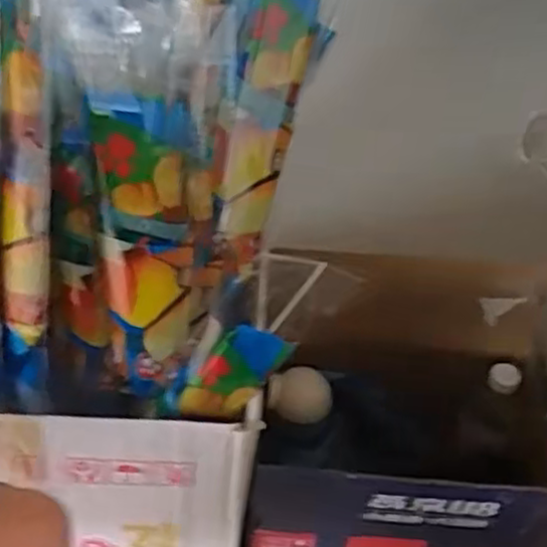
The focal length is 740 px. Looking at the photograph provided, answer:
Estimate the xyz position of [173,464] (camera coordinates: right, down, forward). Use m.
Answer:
(-0.072, 0.138, 0.538)

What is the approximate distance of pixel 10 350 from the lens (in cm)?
53.0

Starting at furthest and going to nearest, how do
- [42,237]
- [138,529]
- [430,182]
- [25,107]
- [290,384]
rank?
[430,182], [290,384], [138,529], [42,237], [25,107]

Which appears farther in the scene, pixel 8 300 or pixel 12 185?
pixel 8 300

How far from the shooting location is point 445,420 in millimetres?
858

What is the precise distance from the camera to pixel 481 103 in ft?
5.58

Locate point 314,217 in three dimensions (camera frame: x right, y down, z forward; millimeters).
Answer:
(58, -81, 1054)

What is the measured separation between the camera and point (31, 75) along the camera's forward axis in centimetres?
42.7

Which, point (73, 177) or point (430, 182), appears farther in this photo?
point (430, 182)

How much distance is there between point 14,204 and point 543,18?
1.44 metres

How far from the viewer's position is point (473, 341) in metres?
0.82

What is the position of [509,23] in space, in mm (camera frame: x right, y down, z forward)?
(515, -546, 1595)

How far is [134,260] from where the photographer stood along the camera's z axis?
1.688 feet

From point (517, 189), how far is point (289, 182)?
25.27 inches

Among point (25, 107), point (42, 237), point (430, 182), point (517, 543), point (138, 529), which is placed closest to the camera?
point (25, 107)

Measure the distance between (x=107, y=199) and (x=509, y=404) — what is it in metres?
0.54

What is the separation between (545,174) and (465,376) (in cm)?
69.9

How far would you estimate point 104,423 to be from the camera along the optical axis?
0.52 metres

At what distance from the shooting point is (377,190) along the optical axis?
1195mm

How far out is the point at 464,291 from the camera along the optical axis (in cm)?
78.9

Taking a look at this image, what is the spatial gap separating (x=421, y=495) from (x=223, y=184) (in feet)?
0.98

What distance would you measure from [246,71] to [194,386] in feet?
0.80

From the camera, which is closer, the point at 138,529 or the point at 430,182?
the point at 138,529
